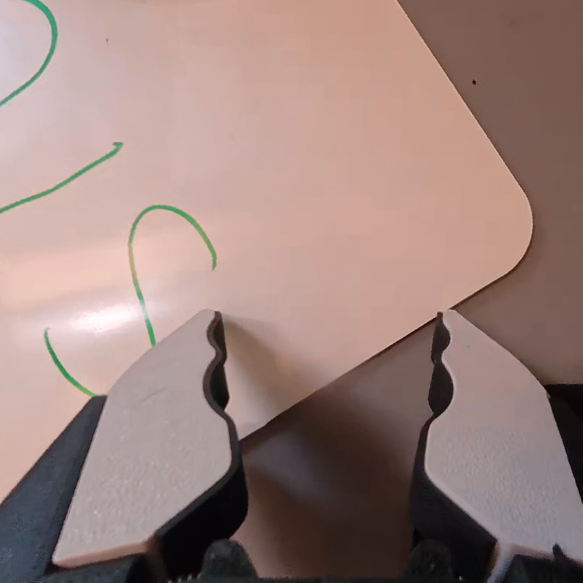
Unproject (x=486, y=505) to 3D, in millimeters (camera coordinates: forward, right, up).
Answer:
(59, 33, -36)

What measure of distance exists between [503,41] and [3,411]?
9.08 inches

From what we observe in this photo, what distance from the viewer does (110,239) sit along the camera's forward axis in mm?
160

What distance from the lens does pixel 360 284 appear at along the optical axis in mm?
145

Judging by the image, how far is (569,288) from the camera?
136mm

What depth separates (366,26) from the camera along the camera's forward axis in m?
0.161

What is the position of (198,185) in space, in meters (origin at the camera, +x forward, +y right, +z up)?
(0.159, -0.033, 0.037)

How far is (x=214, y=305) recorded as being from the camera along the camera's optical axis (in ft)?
0.496

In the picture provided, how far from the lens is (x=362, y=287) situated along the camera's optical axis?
0.145 meters

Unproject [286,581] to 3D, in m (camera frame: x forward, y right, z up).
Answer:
(0.048, 0.000, -0.039)

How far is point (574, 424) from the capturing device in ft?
0.243

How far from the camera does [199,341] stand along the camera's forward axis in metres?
0.109

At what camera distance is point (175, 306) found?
15.3 cm
